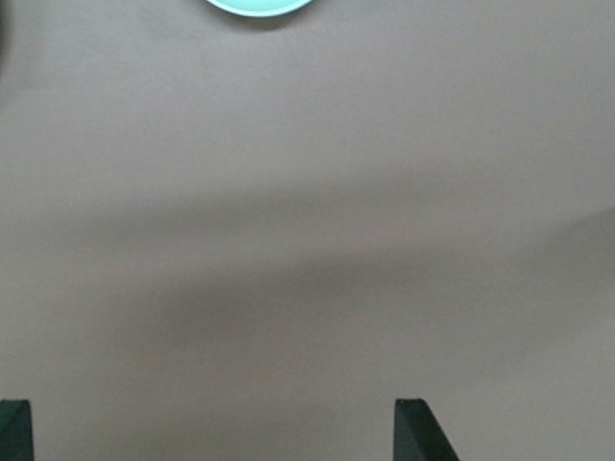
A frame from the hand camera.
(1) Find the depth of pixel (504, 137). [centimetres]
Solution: It's 54.3 cm away.
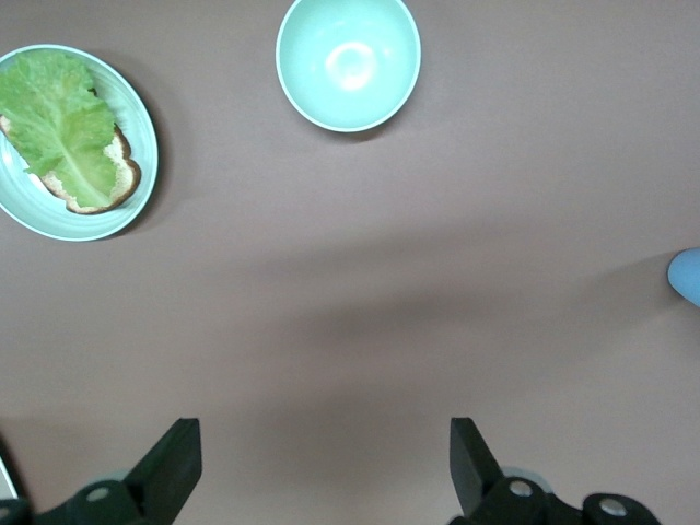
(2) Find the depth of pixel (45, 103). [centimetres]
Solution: It's 42.1 cm away.
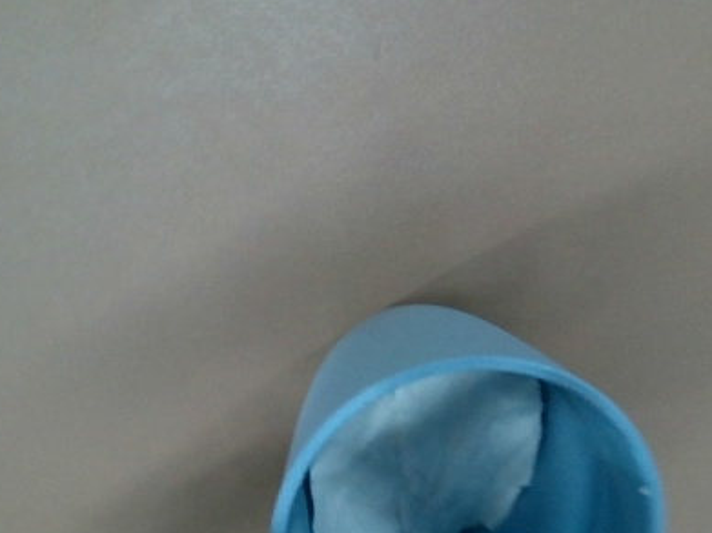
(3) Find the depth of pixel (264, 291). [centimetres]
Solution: It's 22.5 cm away.
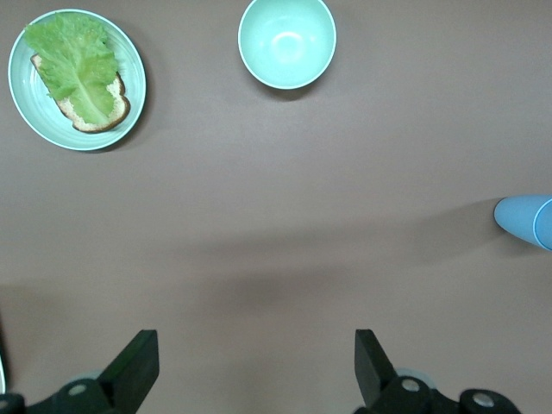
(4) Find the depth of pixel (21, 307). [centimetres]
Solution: It's 56.3 cm away.
